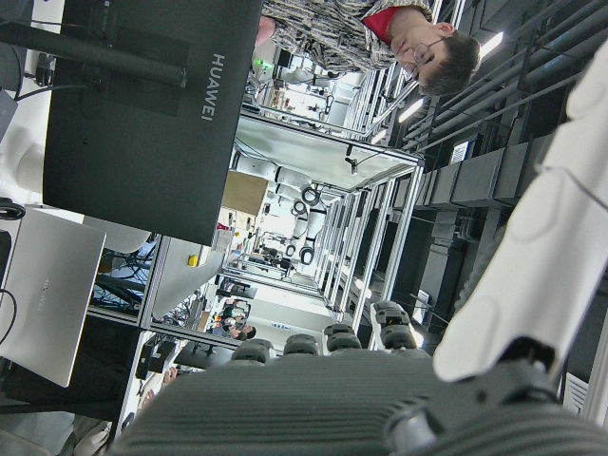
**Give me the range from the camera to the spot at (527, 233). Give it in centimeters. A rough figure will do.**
roughly 9 cm

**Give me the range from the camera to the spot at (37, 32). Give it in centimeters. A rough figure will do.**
roughly 63 cm

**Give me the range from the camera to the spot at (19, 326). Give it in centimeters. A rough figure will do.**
roughly 90 cm

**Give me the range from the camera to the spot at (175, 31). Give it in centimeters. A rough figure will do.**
roughly 71 cm

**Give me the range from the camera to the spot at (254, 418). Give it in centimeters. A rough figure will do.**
roughly 9 cm

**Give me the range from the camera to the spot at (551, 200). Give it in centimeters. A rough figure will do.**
roughly 9 cm

